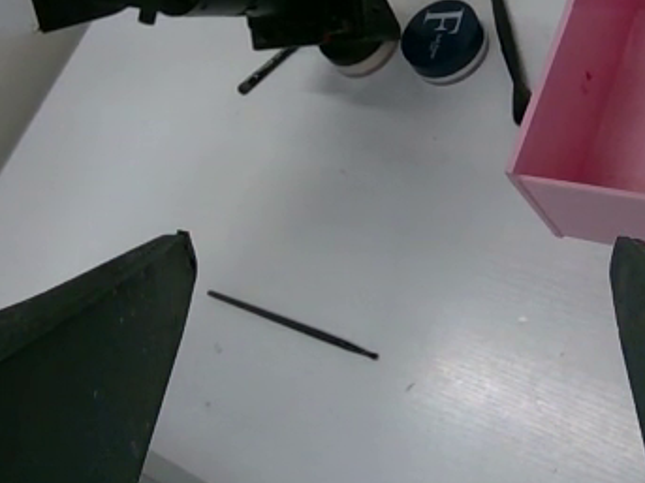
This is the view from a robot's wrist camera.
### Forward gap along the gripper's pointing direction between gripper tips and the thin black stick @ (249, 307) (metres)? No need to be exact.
In the gripper's forward direction, the gap from the tips to the thin black stick @ (249, 307) measures 0.19 metres.

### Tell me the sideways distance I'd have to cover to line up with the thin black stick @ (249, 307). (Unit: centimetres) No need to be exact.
Measured sideways from the fingers, the position of the thin black stick @ (249, 307) is 13 centimetres left.

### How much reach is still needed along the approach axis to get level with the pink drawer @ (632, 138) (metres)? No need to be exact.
Along the tool axis, the pink drawer @ (632, 138) sits beyond the tool tip by 0.17 metres.

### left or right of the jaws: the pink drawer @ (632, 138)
Aligning the TCP with the pink drawer @ (632, 138) requires a shift to the right.

